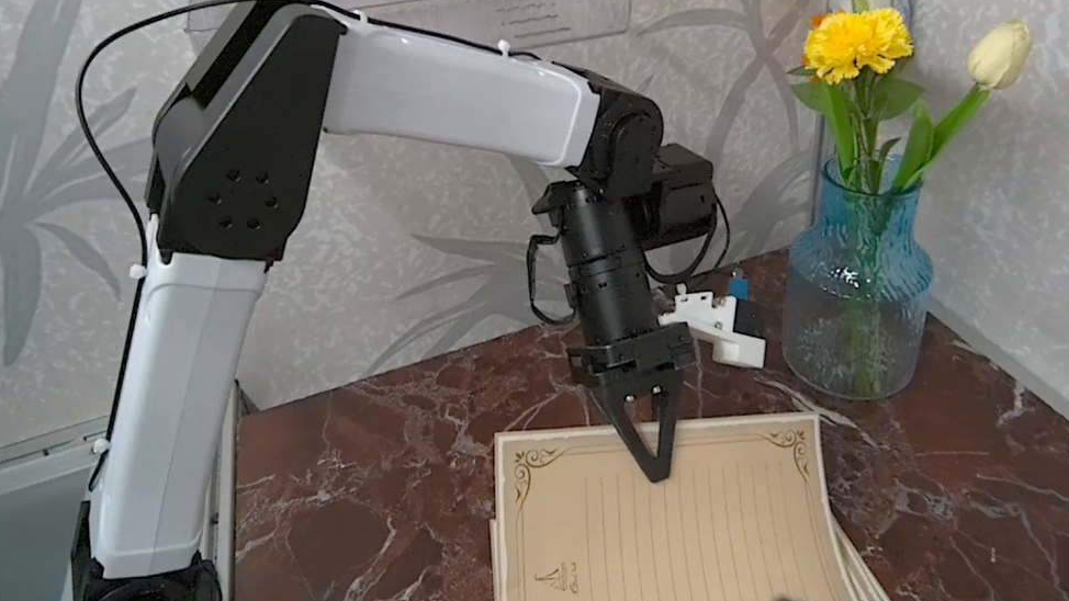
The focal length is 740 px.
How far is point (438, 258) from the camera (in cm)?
80.6
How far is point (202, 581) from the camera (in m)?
0.518
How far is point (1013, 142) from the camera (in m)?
0.681
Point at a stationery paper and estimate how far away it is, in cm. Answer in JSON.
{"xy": [641, 573], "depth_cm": 54.6}
